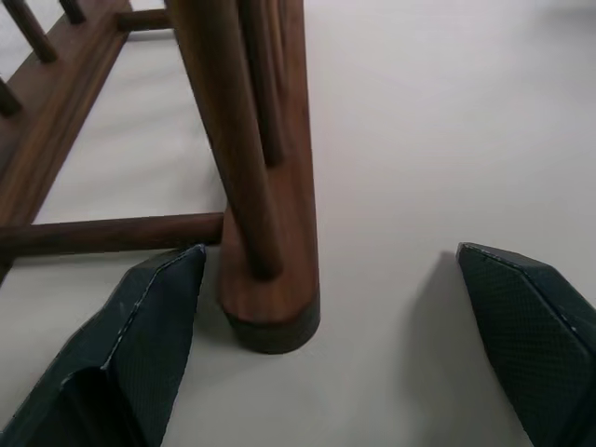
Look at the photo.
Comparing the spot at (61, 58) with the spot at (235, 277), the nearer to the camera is the spot at (235, 277).
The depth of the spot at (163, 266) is 0.08 m.
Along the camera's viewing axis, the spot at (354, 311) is 0.09 m out.
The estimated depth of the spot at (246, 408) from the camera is 0.08 m.
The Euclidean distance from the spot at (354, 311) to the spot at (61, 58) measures 0.17 m.
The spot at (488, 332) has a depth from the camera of 0.08 m.
